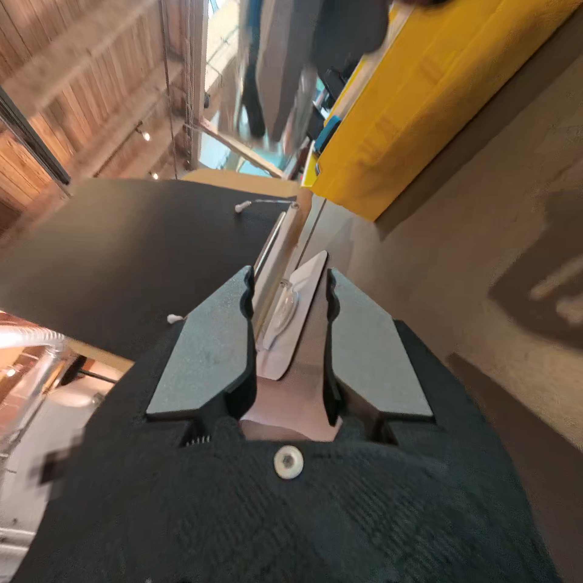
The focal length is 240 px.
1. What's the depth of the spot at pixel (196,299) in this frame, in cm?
29.8 cm
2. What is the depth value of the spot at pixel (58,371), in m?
4.598 m
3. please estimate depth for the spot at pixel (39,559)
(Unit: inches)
1.6 in
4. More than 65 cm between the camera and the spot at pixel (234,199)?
nope
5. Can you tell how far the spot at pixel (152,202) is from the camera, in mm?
401 mm
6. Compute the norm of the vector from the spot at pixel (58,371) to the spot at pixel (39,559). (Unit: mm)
6459 mm
